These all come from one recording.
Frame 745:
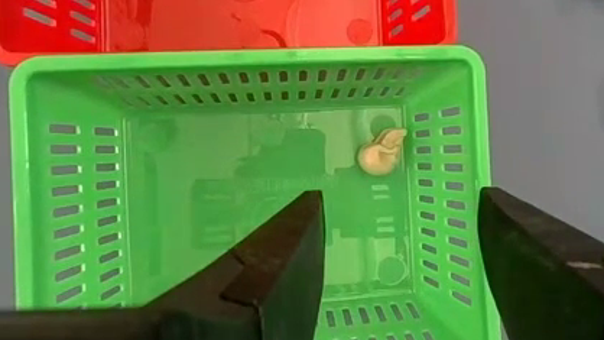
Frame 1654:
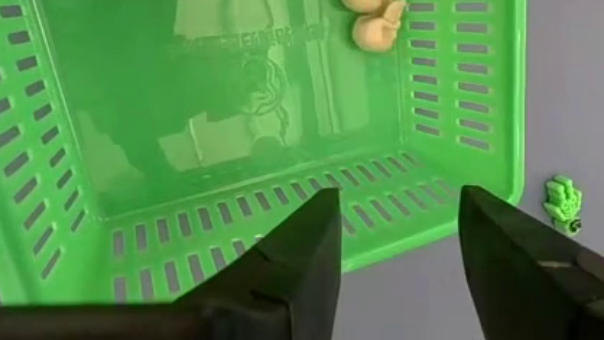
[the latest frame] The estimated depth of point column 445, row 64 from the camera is 16.8 centimetres.
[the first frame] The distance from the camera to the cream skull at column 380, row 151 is 19.8 centimetres.
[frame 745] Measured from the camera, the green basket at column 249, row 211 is 21.1 centimetres away.
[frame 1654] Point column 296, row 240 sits 7.9 centimetres from the camera.
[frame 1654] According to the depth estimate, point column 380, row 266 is 21.9 centimetres from the camera.
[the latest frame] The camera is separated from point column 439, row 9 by 16.2 centimetres.
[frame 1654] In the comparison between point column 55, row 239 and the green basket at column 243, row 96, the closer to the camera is point column 55, row 239.
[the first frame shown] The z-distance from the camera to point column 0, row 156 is 21.0 centimetres.
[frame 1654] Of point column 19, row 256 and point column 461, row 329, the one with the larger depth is point column 461, row 329.
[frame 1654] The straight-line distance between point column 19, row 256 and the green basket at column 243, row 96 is 8.7 centimetres.
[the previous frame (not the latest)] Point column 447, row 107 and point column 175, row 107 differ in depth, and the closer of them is point column 447, row 107.
